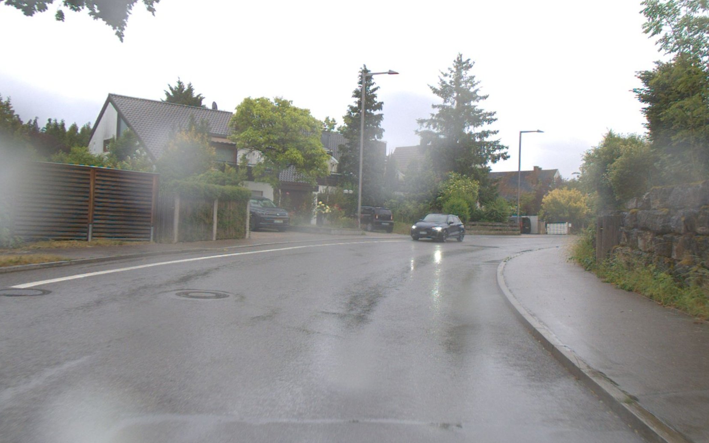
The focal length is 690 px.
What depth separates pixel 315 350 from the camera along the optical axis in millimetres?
7206

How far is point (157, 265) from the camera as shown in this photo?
49.0 ft

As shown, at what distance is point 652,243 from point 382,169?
37.1m

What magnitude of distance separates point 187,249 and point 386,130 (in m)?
31.3

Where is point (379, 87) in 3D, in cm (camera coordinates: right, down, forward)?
(179, -935, 5047)

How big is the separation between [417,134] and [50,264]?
46079mm

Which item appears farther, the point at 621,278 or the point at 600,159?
the point at 600,159

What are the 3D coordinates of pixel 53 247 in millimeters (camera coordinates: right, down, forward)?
(-7726, 625, 17667)

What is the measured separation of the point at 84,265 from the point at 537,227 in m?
62.4

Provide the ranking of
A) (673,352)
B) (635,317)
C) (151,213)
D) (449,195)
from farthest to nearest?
1. (449,195)
2. (151,213)
3. (635,317)
4. (673,352)

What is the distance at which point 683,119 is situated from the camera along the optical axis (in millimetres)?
13790

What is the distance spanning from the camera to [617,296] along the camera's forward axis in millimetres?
11942

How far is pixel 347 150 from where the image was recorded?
4991cm

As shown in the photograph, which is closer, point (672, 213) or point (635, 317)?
point (635, 317)

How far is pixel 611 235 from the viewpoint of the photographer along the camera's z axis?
52.2 feet

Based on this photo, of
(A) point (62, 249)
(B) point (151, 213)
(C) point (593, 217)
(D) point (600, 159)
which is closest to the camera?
(A) point (62, 249)

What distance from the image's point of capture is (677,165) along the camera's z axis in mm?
14742

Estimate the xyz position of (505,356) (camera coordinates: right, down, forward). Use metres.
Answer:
(1.60, 1.36, 7.40)

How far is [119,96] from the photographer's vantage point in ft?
144

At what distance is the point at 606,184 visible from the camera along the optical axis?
19.6 m

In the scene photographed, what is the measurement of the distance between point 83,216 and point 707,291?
15895 millimetres

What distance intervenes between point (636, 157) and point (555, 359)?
38.7ft
